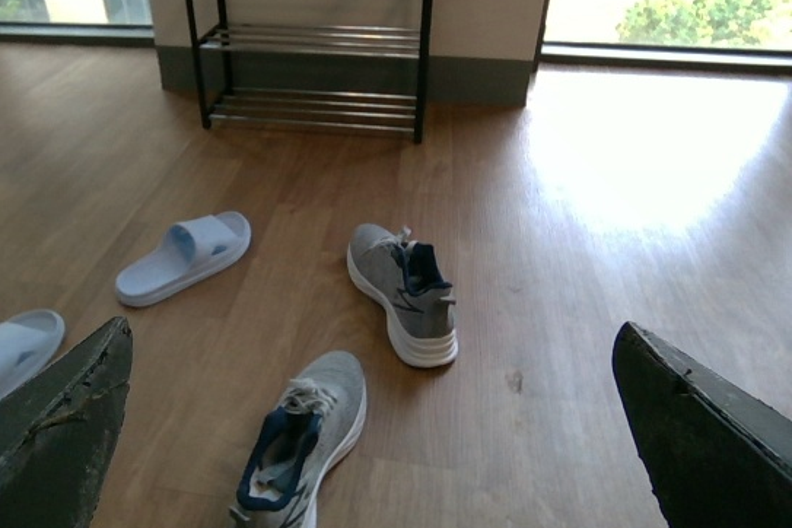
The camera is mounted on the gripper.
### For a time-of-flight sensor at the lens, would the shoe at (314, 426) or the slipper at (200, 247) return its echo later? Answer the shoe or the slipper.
The slipper.

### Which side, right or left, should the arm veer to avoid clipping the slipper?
Right.

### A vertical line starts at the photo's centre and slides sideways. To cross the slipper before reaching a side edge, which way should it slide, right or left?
Left.

